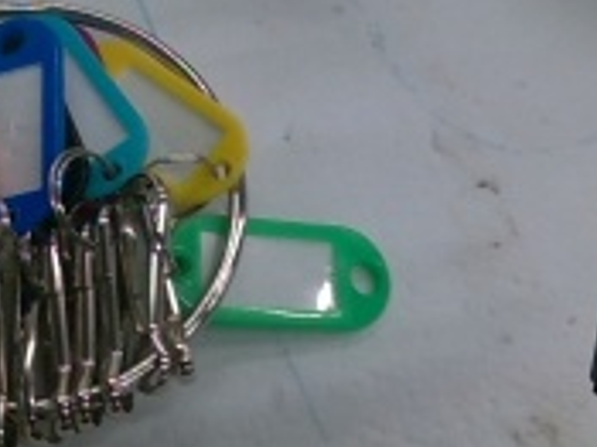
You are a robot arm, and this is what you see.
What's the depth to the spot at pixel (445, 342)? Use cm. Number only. 16.0
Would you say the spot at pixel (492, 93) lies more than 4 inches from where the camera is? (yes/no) Yes
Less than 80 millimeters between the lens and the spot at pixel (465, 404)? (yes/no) No
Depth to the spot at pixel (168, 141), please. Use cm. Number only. 14.8
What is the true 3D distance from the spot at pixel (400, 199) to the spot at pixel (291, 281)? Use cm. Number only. 3.6
